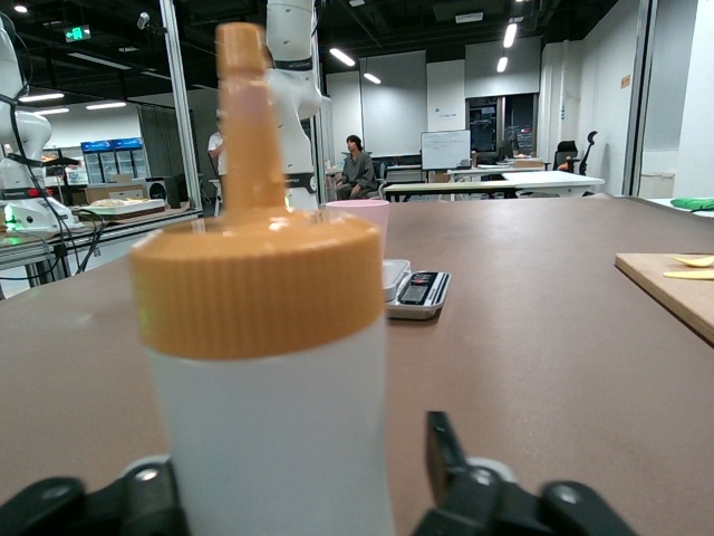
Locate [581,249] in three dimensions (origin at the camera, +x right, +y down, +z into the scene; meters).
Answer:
(0.390, -0.035, 0.755)

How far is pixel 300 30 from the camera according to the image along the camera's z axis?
1067mm

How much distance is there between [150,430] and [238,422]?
0.247m

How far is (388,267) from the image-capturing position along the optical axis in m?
0.564

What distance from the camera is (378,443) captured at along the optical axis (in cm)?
11.2

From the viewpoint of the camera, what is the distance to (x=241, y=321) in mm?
84

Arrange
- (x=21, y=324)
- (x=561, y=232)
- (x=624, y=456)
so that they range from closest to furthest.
1. (x=624, y=456)
2. (x=21, y=324)
3. (x=561, y=232)

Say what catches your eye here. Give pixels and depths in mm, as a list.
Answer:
- cup [376, 213]: 501 mm
- scale [421, 293]: 496 mm
- sauce [262, 334]: 85 mm

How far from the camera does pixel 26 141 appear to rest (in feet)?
4.508

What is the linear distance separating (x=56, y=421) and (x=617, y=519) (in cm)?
35.3

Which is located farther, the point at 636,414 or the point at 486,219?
the point at 486,219

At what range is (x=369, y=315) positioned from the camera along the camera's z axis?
9.6 cm

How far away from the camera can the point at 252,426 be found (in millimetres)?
91

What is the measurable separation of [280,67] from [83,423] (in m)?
1.017

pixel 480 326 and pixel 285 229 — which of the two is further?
pixel 480 326

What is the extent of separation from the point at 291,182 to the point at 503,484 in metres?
1.050

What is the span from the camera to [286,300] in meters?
0.083

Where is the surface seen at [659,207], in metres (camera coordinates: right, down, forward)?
(0.852, -0.178, 1.214)
